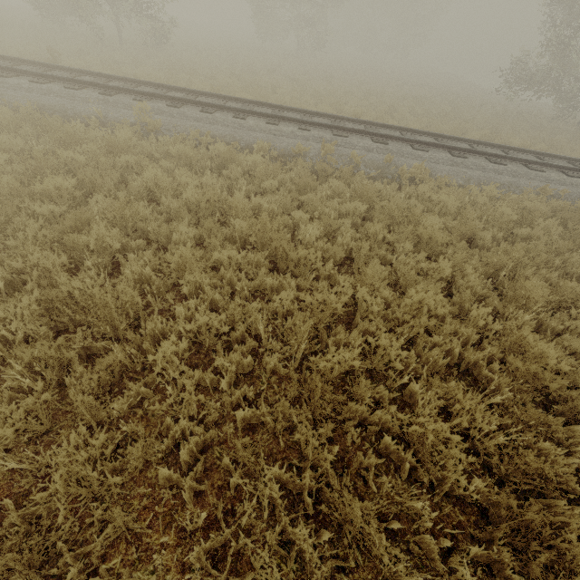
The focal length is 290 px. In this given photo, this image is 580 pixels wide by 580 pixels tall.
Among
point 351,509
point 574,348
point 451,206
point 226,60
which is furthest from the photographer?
point 226,60

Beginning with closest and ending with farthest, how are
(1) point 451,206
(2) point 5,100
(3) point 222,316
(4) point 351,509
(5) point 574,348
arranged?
(4) point 351,509
(3) point 222,316
(5) point 574,348
(1) point 451,206
(2) point 5,100

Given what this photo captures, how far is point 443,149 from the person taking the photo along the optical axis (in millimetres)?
10102

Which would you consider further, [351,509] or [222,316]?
[222,316]

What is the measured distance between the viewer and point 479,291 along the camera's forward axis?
5219mm

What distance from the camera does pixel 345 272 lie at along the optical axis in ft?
17.9

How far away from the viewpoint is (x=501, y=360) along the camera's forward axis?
4320 mm

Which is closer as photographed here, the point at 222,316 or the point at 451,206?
the point at 222,316

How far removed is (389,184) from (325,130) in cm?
367

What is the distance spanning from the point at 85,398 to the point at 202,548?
165 centimetres

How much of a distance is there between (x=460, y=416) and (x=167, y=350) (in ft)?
11.2

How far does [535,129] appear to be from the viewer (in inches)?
754

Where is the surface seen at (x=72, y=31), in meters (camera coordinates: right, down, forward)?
(-15.83, -18.88, 21.16)

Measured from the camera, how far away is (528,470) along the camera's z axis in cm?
292

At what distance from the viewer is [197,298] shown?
4.44 meters

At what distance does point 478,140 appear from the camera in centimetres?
1123

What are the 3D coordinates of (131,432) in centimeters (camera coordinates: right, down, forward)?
(-162, 146, 297)

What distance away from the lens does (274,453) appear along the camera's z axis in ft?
9.89

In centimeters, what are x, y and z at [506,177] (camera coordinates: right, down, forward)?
(709, -370, 951)

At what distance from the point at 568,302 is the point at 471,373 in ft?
8.54

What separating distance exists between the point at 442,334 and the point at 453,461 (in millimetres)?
1928

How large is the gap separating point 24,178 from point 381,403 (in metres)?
7.56
